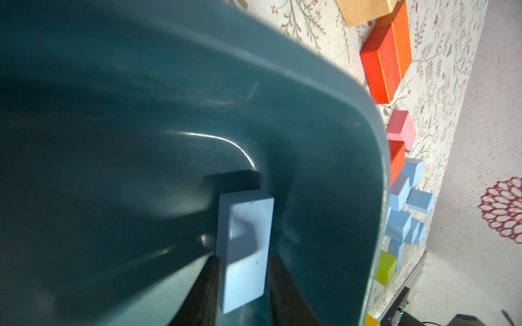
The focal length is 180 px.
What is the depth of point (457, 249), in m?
0.551
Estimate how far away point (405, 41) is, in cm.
16.4
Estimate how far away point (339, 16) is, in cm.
13.1
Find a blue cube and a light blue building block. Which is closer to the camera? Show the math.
Blue cube: pixel (399, 190), depth ≈ 21.7 cm
Light blue building block: pixel (421, 199), depth ≈ 32.1 cm
Comparison: 21.7 < 32.1
Answer: blue cube
